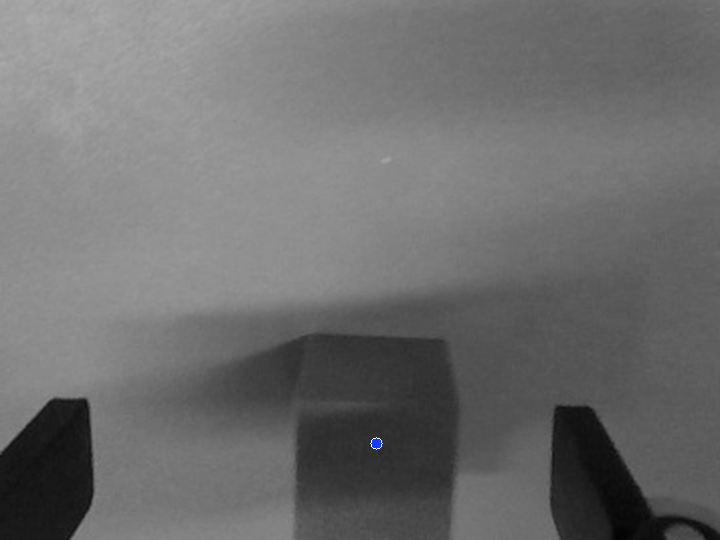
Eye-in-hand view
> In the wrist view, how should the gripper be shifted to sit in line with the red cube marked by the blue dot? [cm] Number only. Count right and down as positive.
(1.1, -0.6)
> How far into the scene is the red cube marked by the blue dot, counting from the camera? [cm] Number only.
15.7
